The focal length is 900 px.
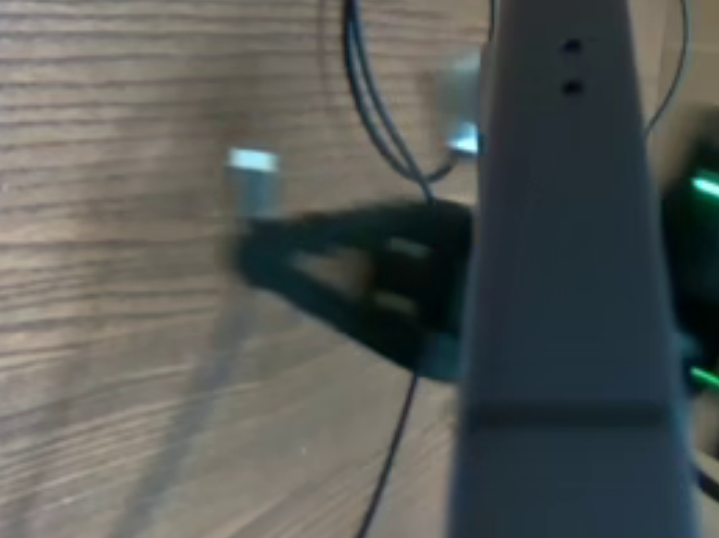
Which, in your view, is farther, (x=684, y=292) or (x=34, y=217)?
(x=34, y=217)

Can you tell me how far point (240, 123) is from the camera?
45.6 cm

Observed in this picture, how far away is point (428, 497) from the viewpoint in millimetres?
667

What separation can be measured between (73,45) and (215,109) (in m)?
0.078

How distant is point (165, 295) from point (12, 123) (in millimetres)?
102

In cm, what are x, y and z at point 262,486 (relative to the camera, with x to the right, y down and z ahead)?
(-5.0, 11.8, 50.8)

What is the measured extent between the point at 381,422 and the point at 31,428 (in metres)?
0.258

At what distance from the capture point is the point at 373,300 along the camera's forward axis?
0.345 meters

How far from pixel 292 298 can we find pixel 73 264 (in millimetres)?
98

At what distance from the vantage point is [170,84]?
42.0 centimetres

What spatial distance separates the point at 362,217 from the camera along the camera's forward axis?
0.347 meters

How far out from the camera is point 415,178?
1.940 ft

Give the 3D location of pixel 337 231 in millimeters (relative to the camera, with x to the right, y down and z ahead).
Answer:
(-7, -14, 346)

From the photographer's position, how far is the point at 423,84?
23.04 inches

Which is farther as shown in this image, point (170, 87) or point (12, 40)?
point (170, 87)

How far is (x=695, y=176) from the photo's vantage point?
0.327 m

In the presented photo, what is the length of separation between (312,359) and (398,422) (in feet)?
0.377

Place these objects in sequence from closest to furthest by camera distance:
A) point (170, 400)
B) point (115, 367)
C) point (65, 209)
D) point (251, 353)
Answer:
point (65, 209) → point (115, 367) → point (170, 400) → point (251, 353)

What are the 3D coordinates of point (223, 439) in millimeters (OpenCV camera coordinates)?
(-65, 86, 478)

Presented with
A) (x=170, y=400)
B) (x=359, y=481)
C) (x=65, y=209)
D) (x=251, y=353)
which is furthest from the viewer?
(x=359, y=481)

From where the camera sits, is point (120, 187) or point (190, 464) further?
point (190, 464)

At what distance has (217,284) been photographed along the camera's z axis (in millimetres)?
461

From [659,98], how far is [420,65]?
0.508 meters
